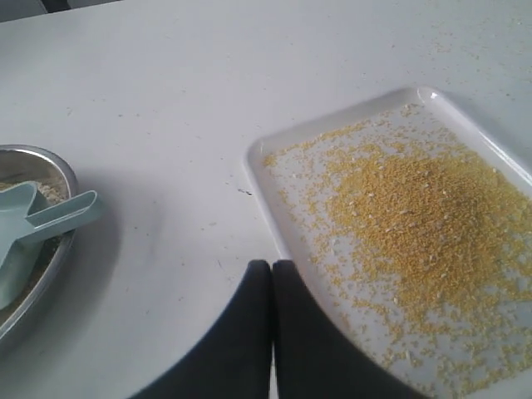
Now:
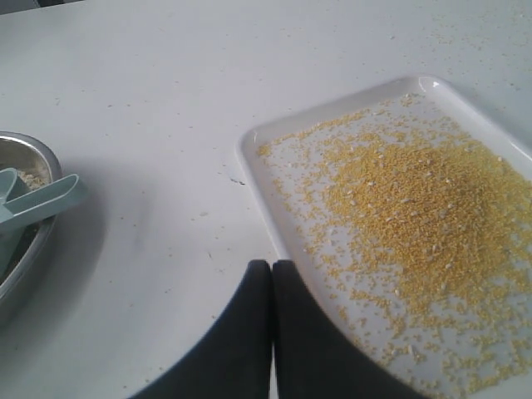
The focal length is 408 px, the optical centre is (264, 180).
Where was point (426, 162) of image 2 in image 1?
[424, 173]
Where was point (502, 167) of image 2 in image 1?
[496, 178]
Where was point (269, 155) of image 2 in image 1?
[274, 166]
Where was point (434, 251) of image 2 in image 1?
[430, 261]
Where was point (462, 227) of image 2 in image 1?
[457, 238]
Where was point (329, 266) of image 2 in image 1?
[332, 275]
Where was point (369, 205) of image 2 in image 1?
[370, 216]
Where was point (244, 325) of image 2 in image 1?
on the gripper
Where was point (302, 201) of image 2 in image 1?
[306, 211]
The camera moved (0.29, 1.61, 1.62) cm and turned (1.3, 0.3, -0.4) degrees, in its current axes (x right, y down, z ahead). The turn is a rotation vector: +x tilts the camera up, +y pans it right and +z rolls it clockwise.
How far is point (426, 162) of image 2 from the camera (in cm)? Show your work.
In image 1: (424, 173)
Lens distortion: small
Without the rotation = (424, 173) rotated by (-1.3, -0.3, 0.4) degrees = (422, 183)
Parallax in y = 183 − 162 = 21 px
Pixels from centre = 183 − 180 = 3 px
Depth = (focal length × move down − pixels from centre × move ahead) / parallax = (408 × 1.61 − 3 × 1.62) / 21 = (656.88 − 4.86) / 21 = 652.02 / 21 = 31.0 cm
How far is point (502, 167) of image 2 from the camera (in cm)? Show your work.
In image 1: (496, 178)
Lens distortion: small
Without the rotation = (496, 178) rotated by (-1.3, -0.3, 0.4) degrees = (493, 189)
Parallax in y = 189 − 167 = 22 px
Pixels from centre = 189 − 180 = 9 px
Depth = (focal length × move down − pixels from centre × move ahead) / parallax = (408 × 1.61 − 9 × 1.62) / 22 = (656.88 − 14.58) / 22 = 642.3 / 22 = 29.2 cm
